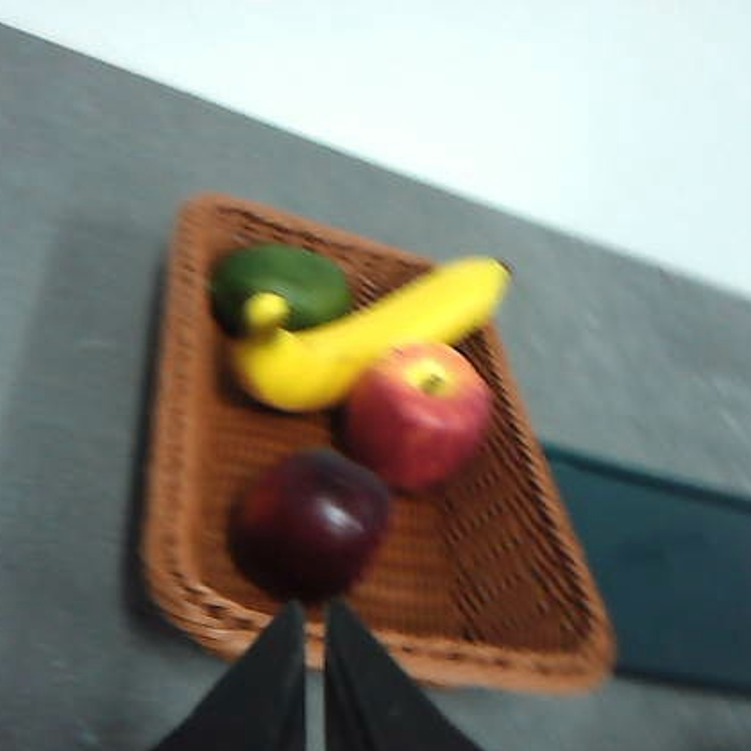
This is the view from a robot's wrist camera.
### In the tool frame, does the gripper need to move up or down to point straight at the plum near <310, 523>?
down

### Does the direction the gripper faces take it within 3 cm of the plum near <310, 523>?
nope

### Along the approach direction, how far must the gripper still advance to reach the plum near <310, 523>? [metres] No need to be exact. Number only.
0.18

